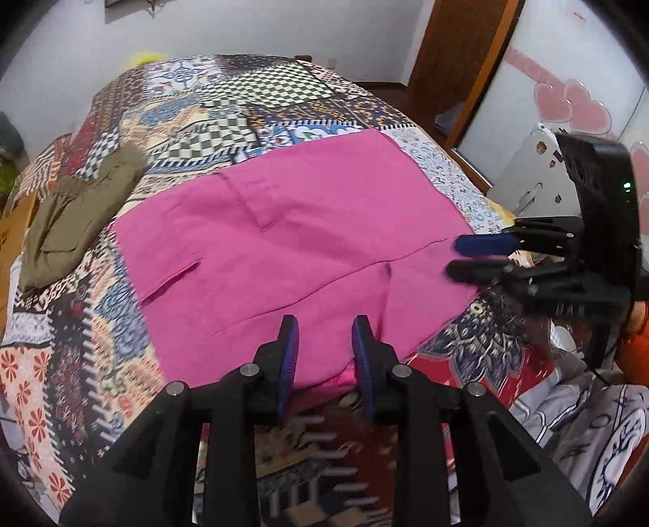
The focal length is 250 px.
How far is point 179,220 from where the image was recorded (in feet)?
0.504

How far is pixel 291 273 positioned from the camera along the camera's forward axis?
14.2 centimetres

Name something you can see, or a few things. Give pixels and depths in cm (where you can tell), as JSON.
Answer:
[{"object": "olive-green garment", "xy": [77, 215]}, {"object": "bed quilt", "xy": [73, 349]}, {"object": "pants", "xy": [292, 227], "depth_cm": 16.2}]

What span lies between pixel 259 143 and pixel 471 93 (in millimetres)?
1282

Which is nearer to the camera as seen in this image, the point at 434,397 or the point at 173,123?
the point at 434,397

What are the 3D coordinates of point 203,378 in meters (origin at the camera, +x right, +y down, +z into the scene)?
(-0.062, 0.060, 0.106)

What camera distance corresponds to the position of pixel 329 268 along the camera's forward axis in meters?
0.149

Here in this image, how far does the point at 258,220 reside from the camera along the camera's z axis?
16.0 cm

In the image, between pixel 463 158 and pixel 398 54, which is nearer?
pixel 463 158

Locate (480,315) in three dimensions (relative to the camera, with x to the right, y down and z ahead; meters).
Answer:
(0.098, 0.035, 0.135)

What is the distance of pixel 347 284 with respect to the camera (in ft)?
0.461

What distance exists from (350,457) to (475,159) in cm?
152.2

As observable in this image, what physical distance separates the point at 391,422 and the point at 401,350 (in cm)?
5.6

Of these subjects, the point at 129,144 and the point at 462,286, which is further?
the point at 129,144

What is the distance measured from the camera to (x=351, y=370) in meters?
0.110

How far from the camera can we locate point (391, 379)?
7.4cm

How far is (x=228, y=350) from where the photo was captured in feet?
0.371

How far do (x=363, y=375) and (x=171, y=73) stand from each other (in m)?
0.732
